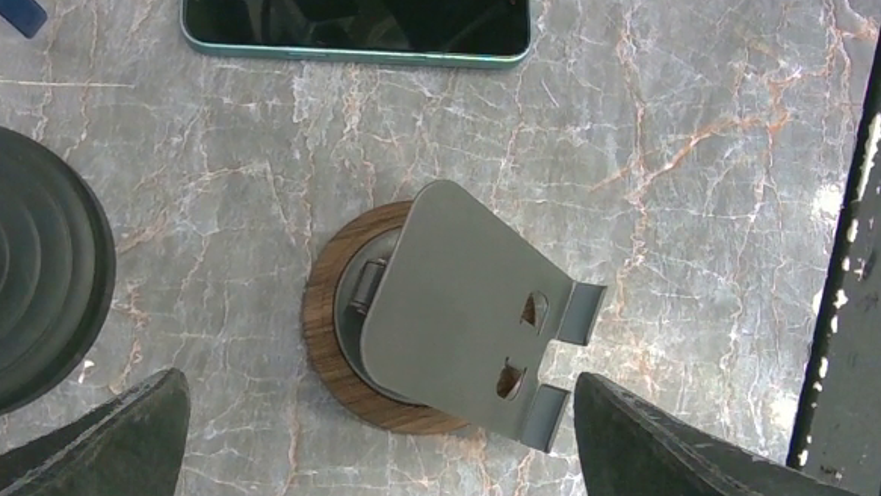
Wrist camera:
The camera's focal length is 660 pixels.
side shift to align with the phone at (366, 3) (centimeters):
0.8 to the left
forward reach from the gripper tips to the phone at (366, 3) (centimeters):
19.4
